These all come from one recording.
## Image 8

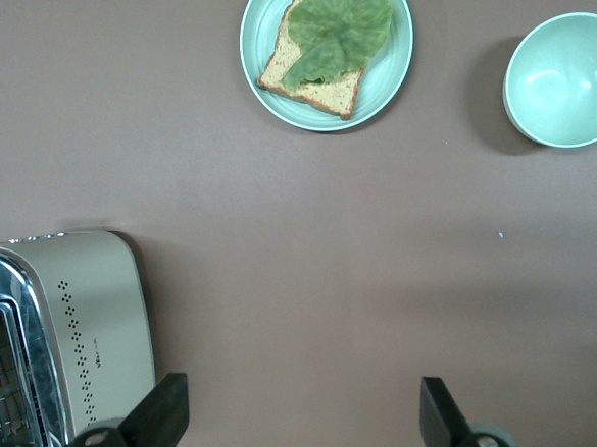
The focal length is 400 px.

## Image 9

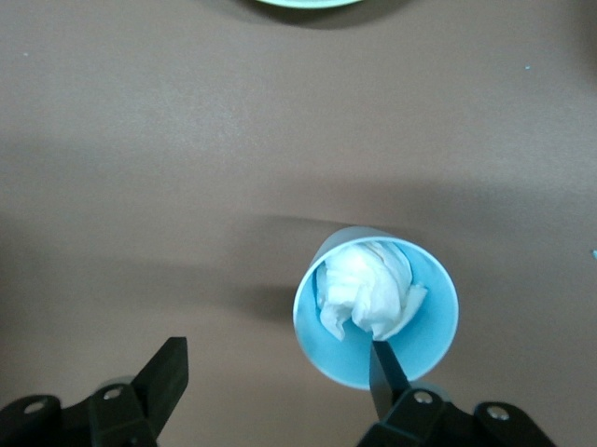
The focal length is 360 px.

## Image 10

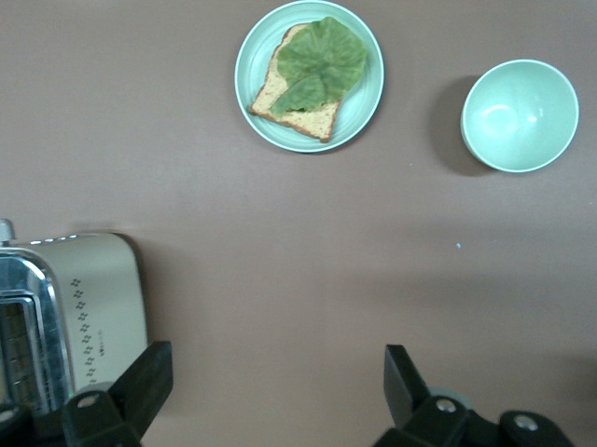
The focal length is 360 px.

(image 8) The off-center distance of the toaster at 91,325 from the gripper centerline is 24 centimeters left.
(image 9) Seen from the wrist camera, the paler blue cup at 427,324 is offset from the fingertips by 8 centimeters right.
